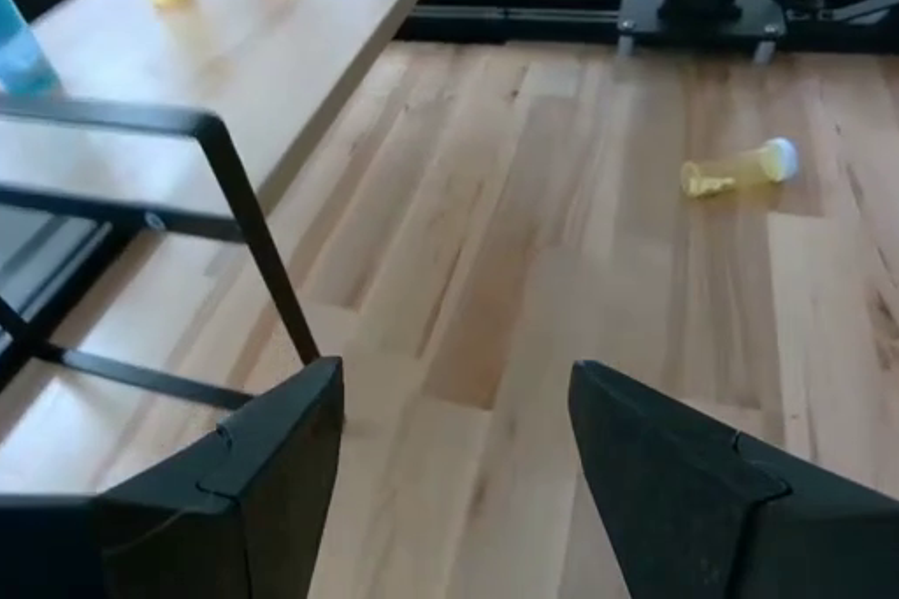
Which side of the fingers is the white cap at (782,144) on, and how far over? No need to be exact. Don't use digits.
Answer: two hundred eleven millimetres right
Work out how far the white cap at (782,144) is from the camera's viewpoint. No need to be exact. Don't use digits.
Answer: three hundred forty-two millimetres
